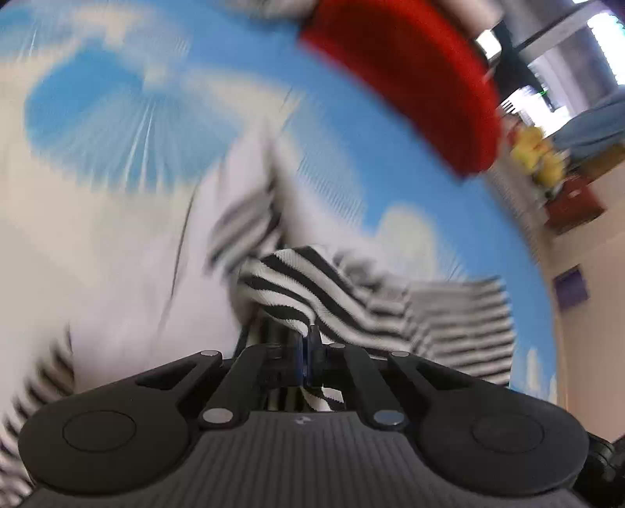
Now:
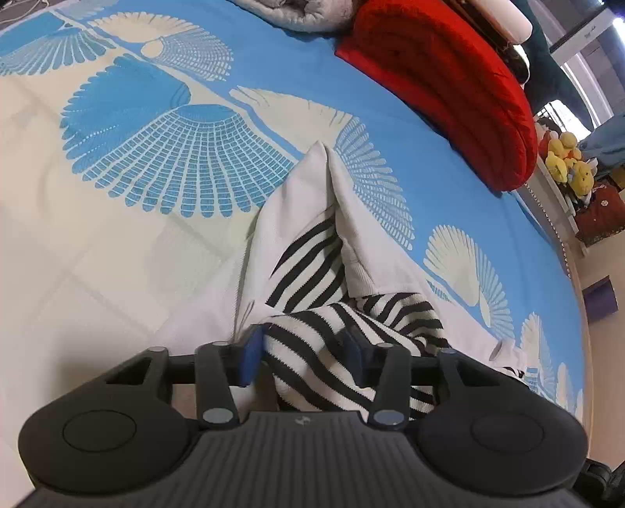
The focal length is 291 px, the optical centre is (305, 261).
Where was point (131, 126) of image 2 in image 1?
[88, 105]
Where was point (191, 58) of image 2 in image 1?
[151, 42]
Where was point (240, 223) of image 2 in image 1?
[184, 194]
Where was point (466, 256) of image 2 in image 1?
[424, 236]
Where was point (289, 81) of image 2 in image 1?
[246, 64]
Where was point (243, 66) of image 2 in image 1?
[201, 49]
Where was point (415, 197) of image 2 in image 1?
[370, 177]
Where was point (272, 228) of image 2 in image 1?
[216, 199]
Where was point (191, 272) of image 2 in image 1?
[133, 241]
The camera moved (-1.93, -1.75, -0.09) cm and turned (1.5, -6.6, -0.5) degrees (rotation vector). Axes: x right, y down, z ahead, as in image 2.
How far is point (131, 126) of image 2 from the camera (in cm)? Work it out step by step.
Same point in image 1: (88, 105)
Lens distortion: too large to triangulate
Depth ≈ 20.6 cm
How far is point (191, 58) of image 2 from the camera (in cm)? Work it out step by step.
Same point in image 1: (151, 42)
Lens distortion: too large to triangulate
Depth ≈ 28.2 cm
